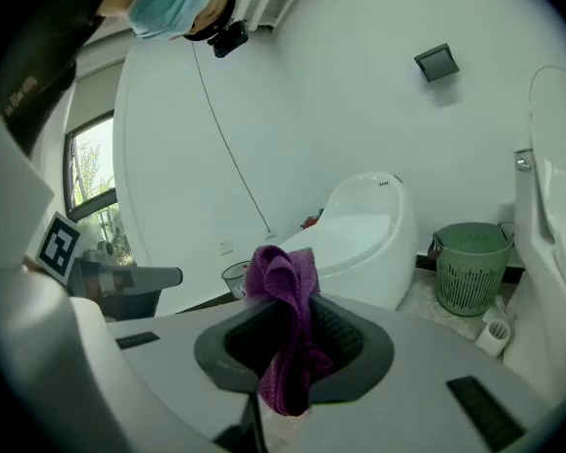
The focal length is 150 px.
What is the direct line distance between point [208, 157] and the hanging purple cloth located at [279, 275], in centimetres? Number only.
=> 109.5
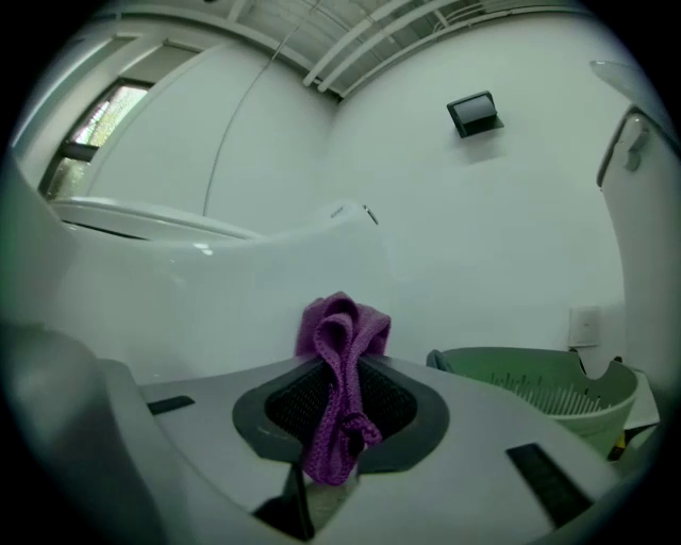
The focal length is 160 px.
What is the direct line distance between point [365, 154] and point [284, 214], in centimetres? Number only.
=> 64.4
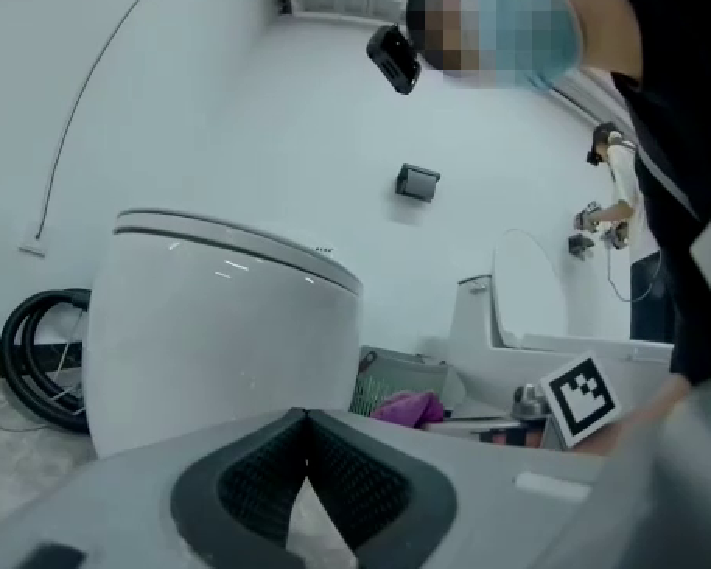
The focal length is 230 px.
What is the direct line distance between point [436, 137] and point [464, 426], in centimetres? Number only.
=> 138.6
